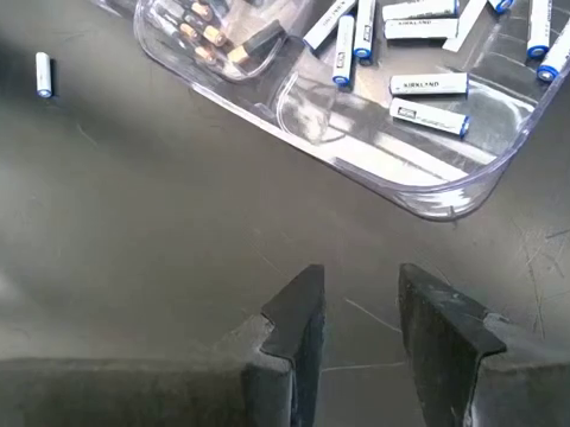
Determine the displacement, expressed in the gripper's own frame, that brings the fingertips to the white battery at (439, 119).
5.3 cm to the right; 3.1 cm up; 12.0 cm forward

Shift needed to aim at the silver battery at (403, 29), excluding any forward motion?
3.7 cm to the right; 8.0 cm up

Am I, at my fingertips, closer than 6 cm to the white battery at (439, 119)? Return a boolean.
false

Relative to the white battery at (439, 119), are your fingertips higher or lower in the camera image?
lower

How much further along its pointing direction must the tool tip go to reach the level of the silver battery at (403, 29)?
approximately 16.0 cm

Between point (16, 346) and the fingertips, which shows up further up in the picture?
the fingertips

